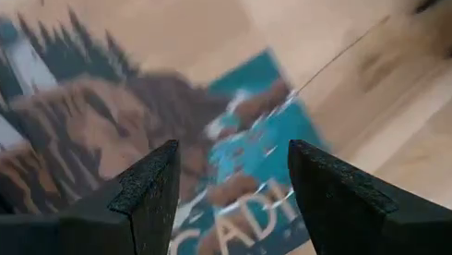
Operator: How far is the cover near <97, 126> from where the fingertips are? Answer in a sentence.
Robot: Measured from the fingertips, the cover near <97, 126> is 4.8 in away.
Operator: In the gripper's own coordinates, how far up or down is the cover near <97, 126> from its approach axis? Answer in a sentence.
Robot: The TCP, moving up or down in the gripper's frame to center on the cover near <97, 126>, needs to go 1.1 in down.
